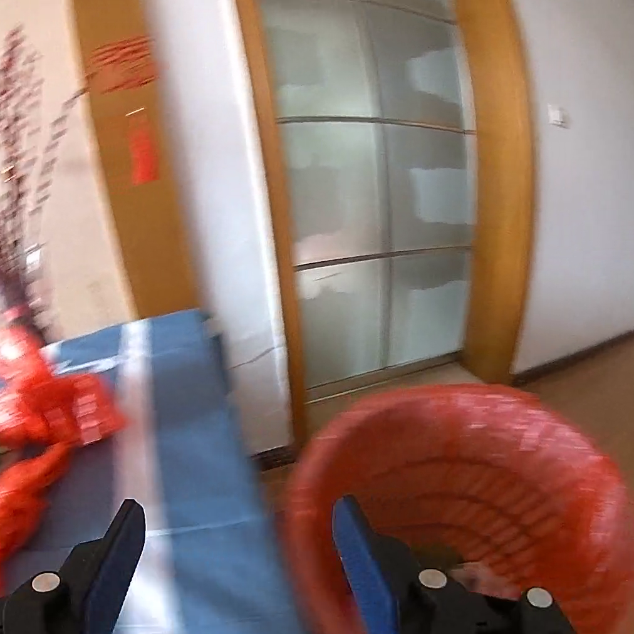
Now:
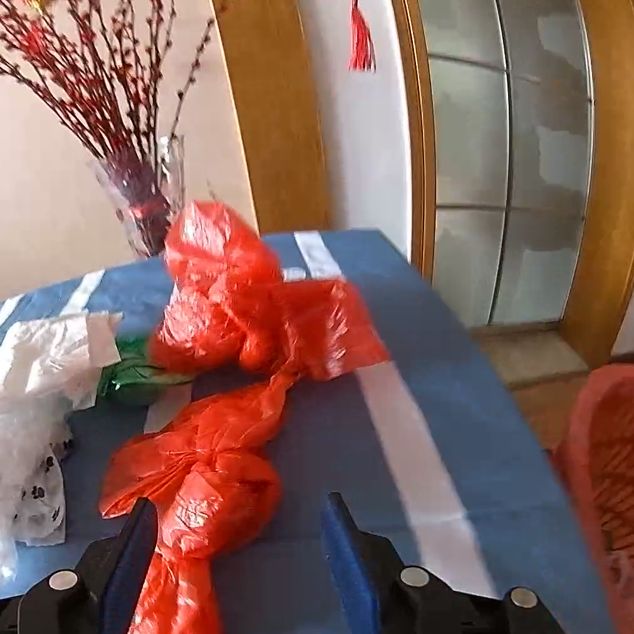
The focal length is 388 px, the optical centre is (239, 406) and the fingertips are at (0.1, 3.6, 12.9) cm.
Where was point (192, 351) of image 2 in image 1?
[5, 431]
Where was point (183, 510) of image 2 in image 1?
out of view
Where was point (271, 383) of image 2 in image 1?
[51, 448]
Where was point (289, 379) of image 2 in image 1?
[62, 445]
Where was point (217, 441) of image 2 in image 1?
[6, 488]
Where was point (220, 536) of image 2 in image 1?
out of view
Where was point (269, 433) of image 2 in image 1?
[39, 481]
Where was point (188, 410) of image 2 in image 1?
[4, 469]
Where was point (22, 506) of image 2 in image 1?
out of view
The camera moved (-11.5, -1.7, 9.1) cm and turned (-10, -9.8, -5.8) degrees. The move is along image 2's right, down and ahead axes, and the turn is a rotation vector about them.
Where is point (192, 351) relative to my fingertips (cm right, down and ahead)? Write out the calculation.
Match in image 1: (5, 431)
Lens distortion: too large to triangulate
Depth by eye: about 21.9 cm
Right of the camera = (x - centre x) * depth / focal length = (192 - 239) * 21.9 / 388 = -2.7 cm
Down from the camera = (y - centre y) * depth / focal length = (351 - 406) * 21.9 / 388 = -3.1 cm
From the fingertips = (right, down, depth) - fingertips = (-2.7, -3.1, 21.9) - (0.1, 3.6, 12.9) = (-2.8, -6.7, 9.0) cm
Is that point where the fingertips would close? no
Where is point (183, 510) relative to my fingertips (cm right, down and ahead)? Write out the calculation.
Match in image 1: out of view, so can't triangulate
Depth by eye: about 14.8 cm
Right of the camera = (x - centre x) * depth / focal length = (183 - 239) * 14.8 / 388 = -2.1 cm
Down from the camera = (y - centre y) * depth / focal length = (510 - 406) * 14.8 / 388 = 4.0 cm
From the fingertips = (right, down, depth) - fingertips = (-2.1, 4.0, 14.8) - (0.1, 3.6, 12.9) = (-2.2, 0.4, 1.9) cm
Is that point where the fingertips would close? no
